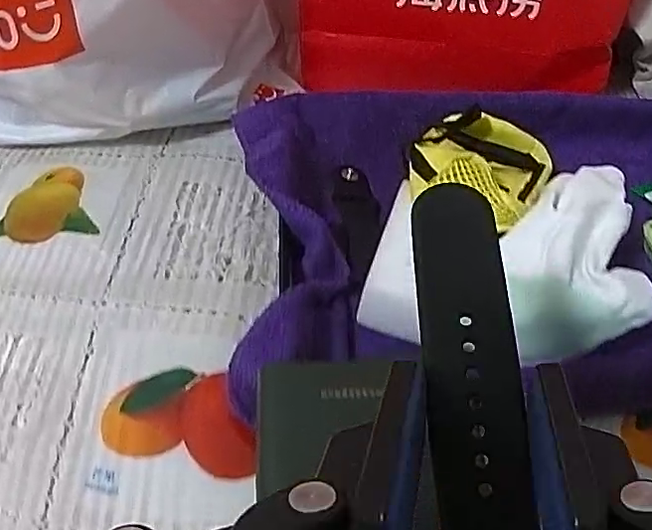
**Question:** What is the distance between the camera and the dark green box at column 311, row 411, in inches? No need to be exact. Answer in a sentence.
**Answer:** The range from the camera to the dark green box at column 311, row 411 is 8 in.

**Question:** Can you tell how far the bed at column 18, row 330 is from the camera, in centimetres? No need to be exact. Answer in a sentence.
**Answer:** Looking through the camera, the bed at column 18, row 330 is about 30 cm away.

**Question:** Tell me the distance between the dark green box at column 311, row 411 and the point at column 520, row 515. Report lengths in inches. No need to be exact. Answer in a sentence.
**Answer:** The Euclidean distance from the dark green box at column 311, row 411 to the point at column 520, row 515 measures 4 in.

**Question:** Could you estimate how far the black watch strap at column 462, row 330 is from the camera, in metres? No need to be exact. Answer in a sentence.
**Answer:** The range from the camera to the black watch strap at column 462, row 330 is 0.13 m.

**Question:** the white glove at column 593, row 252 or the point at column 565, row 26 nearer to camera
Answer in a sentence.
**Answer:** Comparing the white glove at column 593, row 252 with the point at column 565, row 26, the nearer to the camera is the white glove at column 593, row 252.

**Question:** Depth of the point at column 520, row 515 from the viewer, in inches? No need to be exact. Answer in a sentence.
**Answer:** From the viewpoint of this photo, the point at column 520, row 515 is 4 in away.

